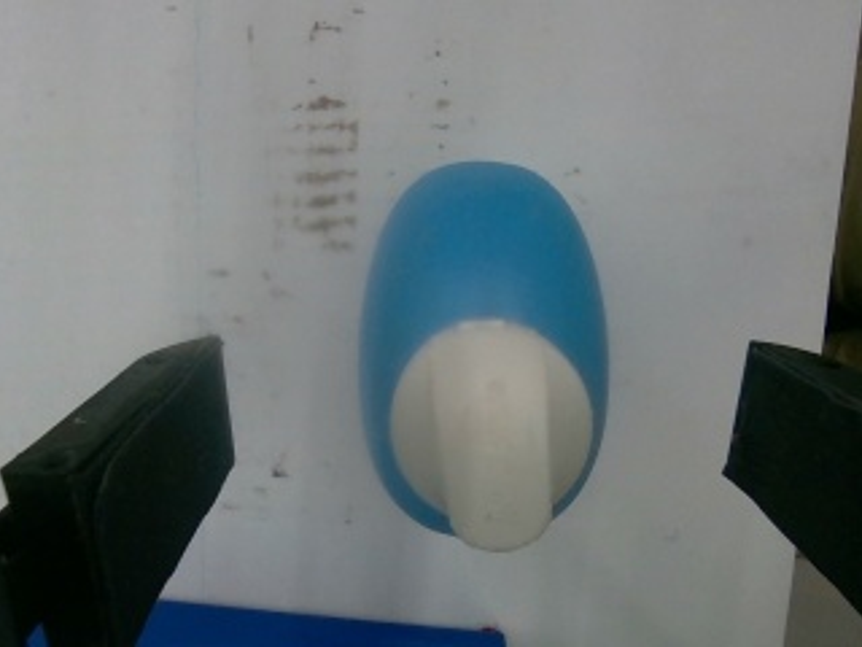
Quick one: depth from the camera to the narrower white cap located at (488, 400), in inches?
Its depth is about 3.5 in.
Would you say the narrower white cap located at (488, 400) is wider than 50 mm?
No.
